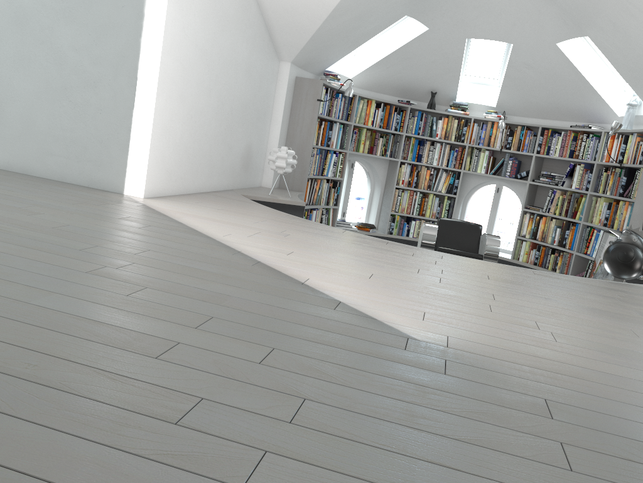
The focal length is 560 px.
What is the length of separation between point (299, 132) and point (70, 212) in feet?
13.0

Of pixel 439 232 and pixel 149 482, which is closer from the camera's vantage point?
pixel 149 482

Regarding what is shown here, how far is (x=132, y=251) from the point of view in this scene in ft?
8.18

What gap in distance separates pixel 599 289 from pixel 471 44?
18465mm

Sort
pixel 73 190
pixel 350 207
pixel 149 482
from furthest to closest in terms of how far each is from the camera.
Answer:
pixel 350 207, pixel 73 190, pixel 149 482

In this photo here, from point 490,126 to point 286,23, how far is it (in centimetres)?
360

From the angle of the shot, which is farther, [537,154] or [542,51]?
[537,154]

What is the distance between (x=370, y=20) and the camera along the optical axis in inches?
240

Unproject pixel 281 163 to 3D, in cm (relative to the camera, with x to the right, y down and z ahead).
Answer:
(-41, -64, 579)

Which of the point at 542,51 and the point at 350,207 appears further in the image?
the point at 350,207

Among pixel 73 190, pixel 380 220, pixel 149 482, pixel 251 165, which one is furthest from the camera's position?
pixel 380 220

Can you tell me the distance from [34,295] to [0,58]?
3373mm

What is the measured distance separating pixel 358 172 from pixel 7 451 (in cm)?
2756

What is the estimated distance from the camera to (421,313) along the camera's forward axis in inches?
90.0

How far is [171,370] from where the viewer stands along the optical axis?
1.38m

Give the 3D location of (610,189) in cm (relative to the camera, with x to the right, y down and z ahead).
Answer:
(346, -42, 667)

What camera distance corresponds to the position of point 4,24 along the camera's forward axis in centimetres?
427

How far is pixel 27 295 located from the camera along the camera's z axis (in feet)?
5.69

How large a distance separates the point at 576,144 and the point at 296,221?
15.4 ft

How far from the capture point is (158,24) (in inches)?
157

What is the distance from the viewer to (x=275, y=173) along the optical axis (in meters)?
6.68

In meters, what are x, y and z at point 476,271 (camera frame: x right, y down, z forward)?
(0.96, 0.29, 3.46)

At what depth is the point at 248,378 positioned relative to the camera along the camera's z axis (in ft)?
4.62
